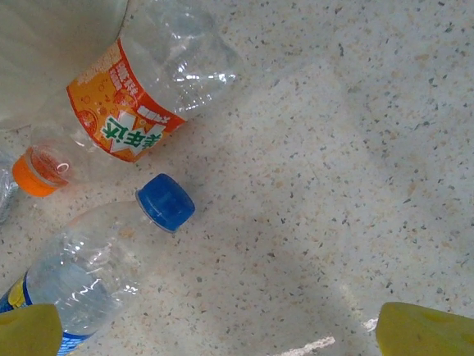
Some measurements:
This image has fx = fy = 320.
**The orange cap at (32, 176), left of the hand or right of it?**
left

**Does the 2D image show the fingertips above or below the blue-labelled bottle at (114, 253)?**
below

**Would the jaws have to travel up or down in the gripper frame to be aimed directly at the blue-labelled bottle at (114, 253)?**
down

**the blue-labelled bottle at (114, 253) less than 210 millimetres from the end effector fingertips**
yes

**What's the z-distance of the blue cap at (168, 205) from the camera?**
approximately 179 millimetres

